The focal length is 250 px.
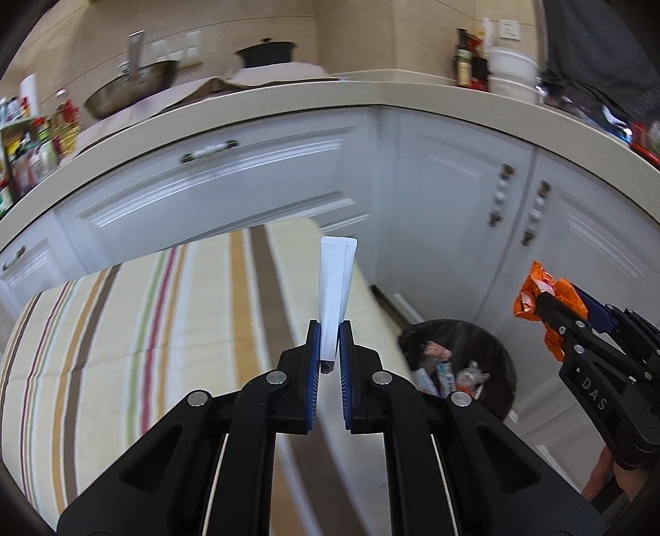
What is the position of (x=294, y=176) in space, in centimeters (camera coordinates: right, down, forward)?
(-8.5, -20.8, 55.9)

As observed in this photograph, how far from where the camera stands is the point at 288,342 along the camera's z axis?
22.9 cm

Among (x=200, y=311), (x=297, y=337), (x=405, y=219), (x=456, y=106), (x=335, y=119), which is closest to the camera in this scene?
(x=297, y=337)

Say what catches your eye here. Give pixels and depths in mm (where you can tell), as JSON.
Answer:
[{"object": "metal wok", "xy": [132, 87]}, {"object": "striped tablecloth", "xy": [124, 329], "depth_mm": 239}, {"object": "flat white packet", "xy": [335, 289], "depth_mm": 142}, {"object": "beige countertop", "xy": [288, 103], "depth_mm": 431}, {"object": "white container", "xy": [514, 69]}, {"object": "black trash bin", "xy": [500, 350], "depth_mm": 429}]

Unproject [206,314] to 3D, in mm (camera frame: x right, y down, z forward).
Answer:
(-140, 54, 259)

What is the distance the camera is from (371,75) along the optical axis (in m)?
0.636

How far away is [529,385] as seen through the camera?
402 millimetres

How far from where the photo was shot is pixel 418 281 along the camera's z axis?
2.303 feet

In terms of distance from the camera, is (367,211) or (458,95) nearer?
(458,95)

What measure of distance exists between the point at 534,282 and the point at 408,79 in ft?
2.357

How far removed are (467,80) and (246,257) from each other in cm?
81.4

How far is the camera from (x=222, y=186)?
0.485m

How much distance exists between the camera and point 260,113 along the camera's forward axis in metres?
0.417

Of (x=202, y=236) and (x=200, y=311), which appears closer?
(x=200, y=311)

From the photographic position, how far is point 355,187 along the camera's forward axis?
66.5 centimetres

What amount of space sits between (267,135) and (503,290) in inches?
22.93

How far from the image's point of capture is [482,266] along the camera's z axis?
1.540 feet

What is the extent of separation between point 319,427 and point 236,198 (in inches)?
19.10
